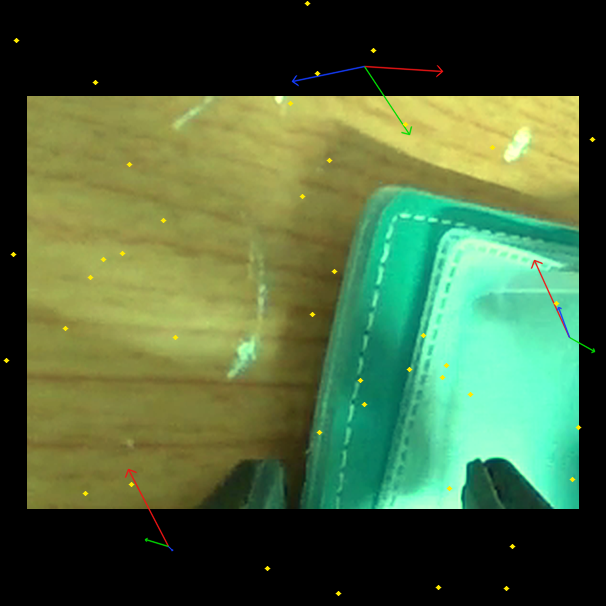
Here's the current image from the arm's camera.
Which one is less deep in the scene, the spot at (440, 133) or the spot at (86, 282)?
spot at (86, 282)
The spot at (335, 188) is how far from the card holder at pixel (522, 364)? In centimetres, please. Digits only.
4
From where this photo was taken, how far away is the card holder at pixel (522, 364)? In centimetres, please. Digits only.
11
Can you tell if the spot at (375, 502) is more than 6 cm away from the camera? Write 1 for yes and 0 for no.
1
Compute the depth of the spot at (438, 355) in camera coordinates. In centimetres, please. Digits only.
10
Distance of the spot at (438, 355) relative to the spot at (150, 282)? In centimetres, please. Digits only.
4
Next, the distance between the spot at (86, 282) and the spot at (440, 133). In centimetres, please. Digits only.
5
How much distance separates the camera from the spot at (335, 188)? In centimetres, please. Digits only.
10
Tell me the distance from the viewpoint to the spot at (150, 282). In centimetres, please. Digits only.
9
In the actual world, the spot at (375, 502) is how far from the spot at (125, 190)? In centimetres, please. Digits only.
5
